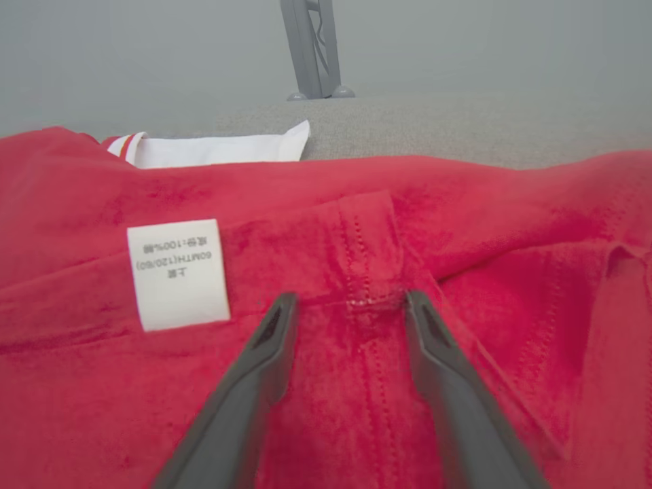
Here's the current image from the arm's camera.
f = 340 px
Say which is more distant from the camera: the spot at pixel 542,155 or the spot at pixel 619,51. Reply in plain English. I think the spot at pixel 619,51.
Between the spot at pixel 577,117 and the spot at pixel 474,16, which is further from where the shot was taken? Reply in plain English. The spot at pixel 474,16, by depth.
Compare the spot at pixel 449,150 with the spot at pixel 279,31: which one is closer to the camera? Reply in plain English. The spot at pixel 449,150, by the look of it.
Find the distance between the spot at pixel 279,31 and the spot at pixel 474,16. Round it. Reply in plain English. Approximately 28 cm.
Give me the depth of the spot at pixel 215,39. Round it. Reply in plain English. Roughly 55 cm from the viewpoint.
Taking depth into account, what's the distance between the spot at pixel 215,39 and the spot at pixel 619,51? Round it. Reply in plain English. Close to 59 cm.
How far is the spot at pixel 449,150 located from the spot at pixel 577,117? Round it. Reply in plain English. 9 cm or so.
